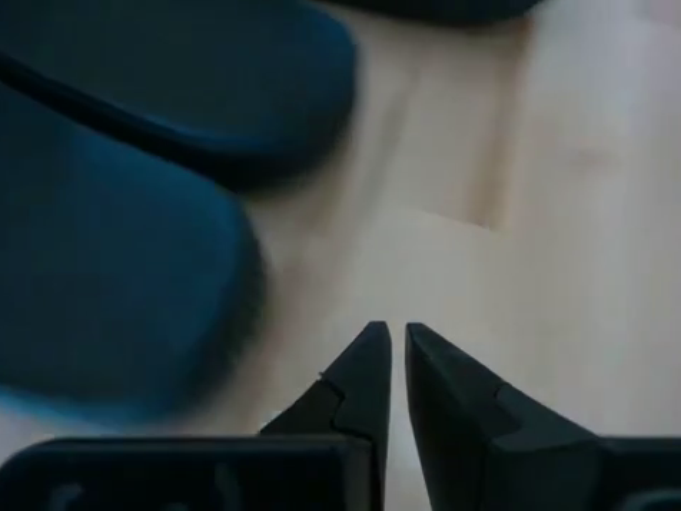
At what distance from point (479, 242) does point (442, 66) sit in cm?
9.7

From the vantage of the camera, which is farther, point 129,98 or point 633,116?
point 633,116

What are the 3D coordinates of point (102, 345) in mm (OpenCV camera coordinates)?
(-61, 23, 119)

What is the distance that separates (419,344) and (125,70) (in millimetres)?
132

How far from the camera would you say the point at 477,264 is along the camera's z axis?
0.17 m

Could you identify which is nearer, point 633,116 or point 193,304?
point 193,304

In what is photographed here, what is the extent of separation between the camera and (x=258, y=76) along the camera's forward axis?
15.8 cm

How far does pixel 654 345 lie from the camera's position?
0.513 feet

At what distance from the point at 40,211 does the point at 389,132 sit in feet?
0.42

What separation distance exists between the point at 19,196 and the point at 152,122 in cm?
4.3

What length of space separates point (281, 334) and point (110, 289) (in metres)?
0.05

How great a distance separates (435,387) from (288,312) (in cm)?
8.4

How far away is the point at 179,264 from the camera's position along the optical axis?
0.430 ft

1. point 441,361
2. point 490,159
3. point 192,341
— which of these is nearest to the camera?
point 441,361

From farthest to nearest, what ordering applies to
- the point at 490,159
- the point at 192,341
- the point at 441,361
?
the point at 490,159
the point at 192,341
the point at 441,361

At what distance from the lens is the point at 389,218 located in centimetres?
17.5

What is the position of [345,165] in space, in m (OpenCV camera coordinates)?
(0.002, -0.036, 0.185)

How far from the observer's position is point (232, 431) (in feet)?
0.44

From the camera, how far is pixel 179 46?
161 mm

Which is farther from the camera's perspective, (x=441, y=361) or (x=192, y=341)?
(x=192, y=341)

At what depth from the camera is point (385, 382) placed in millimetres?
74

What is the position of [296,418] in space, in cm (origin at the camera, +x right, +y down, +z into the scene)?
(-0.6, 2.2, 6.2)

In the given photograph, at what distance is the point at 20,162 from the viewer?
0.465 feet
